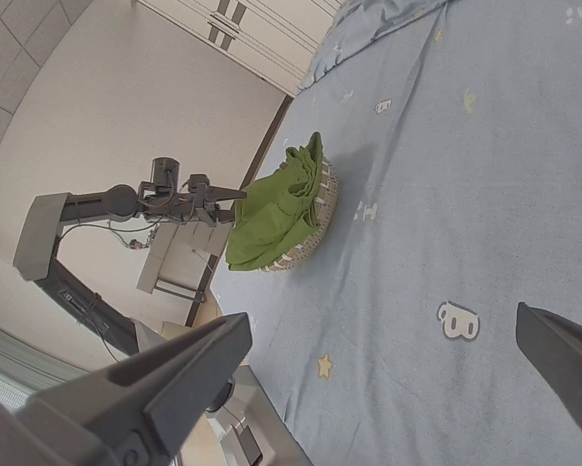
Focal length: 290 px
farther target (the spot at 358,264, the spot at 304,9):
the spot at 304,9
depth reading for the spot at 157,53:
2927 millimetres
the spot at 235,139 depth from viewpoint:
3380 millimetres
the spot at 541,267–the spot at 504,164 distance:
125 millimetres
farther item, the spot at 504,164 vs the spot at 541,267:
the spot at 504,164
